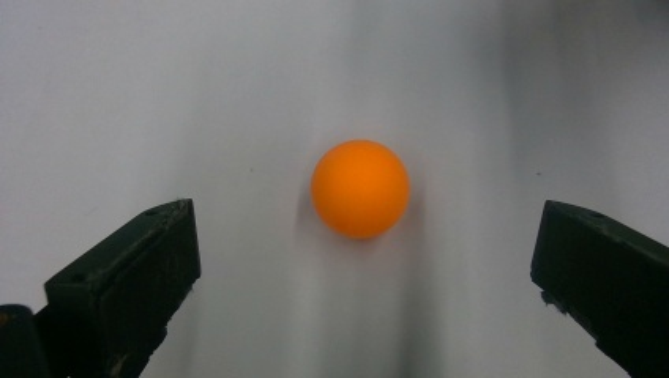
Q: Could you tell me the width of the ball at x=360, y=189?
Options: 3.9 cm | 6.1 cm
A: 3.9 cm
